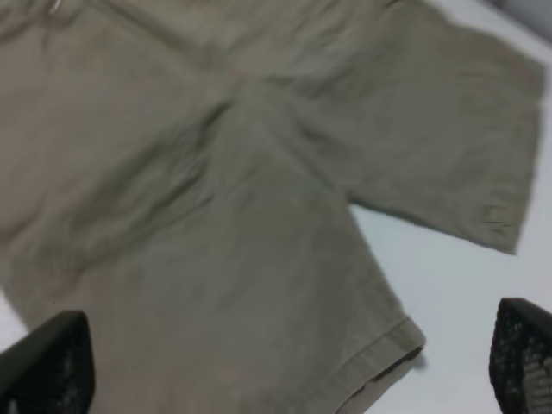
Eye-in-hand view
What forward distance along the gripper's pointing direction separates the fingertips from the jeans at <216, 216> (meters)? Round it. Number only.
0.27
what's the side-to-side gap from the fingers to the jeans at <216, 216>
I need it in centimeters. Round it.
left: 5
